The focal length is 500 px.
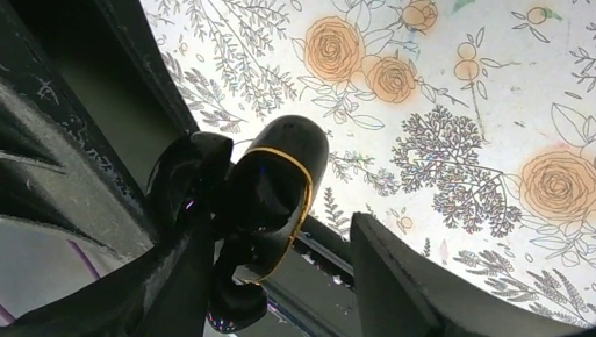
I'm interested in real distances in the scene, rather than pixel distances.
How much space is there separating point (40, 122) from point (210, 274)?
0.061 meters

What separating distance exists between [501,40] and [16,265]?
62.5 centimetres

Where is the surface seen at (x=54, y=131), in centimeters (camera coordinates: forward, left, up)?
(11.0, 5.5, 0.8)

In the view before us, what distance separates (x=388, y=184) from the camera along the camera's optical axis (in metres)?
0.317

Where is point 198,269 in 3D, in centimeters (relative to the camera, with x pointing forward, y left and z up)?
(12.5, 2.5, -2.5)

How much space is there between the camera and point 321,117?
0.326 meters

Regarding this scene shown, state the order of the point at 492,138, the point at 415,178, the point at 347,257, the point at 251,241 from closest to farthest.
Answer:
the point at 251,241
the point at 492,138
the point at 415,178
the point at 347,257

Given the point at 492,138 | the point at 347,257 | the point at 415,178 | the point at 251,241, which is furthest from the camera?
the point at 347,257

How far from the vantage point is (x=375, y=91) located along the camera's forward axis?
300mm

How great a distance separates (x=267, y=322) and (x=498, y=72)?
0.870ft

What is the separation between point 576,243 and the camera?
271 millimetres

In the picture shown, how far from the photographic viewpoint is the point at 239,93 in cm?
35.3

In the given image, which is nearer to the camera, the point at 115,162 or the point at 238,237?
the point at 115,162

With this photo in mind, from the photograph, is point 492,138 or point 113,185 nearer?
point 113,185

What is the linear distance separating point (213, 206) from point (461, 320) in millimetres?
78

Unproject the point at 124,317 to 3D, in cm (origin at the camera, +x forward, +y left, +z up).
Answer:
(7.4, 2.6, -2.2)

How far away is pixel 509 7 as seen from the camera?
0.248m

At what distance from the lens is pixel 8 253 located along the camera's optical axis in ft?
2.073

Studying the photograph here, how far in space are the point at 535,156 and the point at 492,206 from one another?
38mm

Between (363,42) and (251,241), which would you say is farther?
(363,42)

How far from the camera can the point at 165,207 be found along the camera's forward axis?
126 millimetres

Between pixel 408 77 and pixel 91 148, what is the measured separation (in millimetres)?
210

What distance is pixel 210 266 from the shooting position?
0.141 meters
